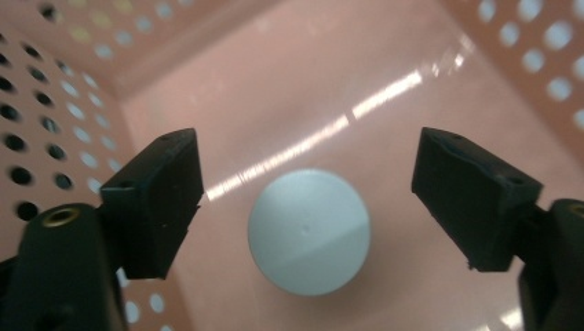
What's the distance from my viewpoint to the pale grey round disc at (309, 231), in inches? 3.7 in
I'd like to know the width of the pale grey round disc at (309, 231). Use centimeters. 3.9 cm
